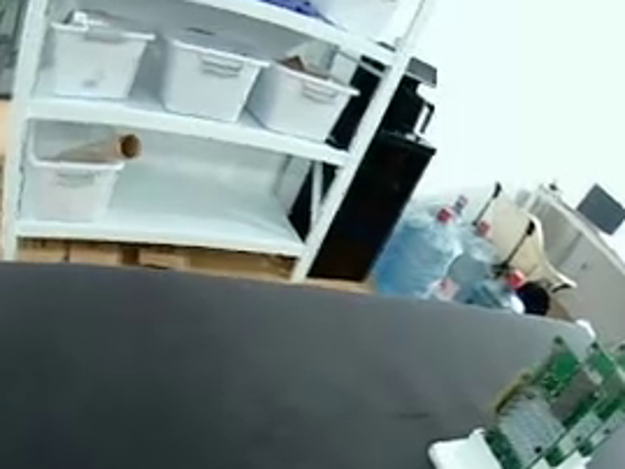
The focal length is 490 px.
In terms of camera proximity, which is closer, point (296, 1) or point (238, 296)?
point (238, 296)

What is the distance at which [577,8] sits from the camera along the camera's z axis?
7.463ft

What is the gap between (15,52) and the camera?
2.549 metres

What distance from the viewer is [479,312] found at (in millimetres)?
696

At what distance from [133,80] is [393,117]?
1.012 metres

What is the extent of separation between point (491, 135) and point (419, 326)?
7.609ft

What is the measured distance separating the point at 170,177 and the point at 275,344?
168.7 centimetres

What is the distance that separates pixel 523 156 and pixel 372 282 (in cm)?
133.8

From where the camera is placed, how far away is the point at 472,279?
2.227 meters

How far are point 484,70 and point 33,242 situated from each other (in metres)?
2.197

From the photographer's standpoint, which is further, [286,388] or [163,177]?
[163,177]

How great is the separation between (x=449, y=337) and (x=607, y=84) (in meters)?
2.941

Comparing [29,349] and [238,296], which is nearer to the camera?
[29,349]

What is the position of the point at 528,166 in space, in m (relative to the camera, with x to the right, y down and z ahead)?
(1.328, -0.492, 2.835)

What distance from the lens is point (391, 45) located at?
190.6 cm

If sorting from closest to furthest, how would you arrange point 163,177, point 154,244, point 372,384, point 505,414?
1. point 505,414
2. point 372,384
3. point 154,244
4. point 163,177

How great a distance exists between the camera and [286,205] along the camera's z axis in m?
2.168

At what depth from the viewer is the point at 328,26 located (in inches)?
58.13

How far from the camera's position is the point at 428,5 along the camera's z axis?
1531 mm

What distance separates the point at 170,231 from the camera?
5.405 ft

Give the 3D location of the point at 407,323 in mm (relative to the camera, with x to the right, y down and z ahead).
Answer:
(114, 103, 569)

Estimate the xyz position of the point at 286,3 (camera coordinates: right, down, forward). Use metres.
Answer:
(-0.067, -0.805, 1.547)

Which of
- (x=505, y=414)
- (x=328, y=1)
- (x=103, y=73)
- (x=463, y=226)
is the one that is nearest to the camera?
(x=505, y=414)
